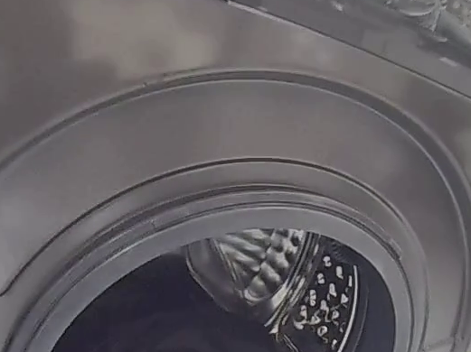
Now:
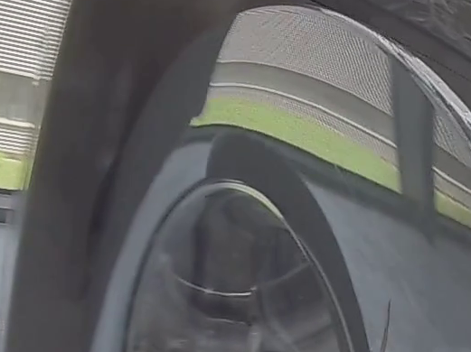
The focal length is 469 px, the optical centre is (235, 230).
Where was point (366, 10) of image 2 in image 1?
[312, 2]
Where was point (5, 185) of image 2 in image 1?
out of view
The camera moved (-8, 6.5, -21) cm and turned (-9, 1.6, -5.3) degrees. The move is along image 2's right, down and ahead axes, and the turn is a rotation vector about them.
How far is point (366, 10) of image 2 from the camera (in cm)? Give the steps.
Match in image 1: (312, 2)
Lens distortion: too large to triangulate
Estimated depth ≈ 40.9 cm
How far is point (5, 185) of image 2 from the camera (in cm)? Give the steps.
Match in image 1: out of view, so can't triangulate
Estimated depth ≈ 116.7 cm
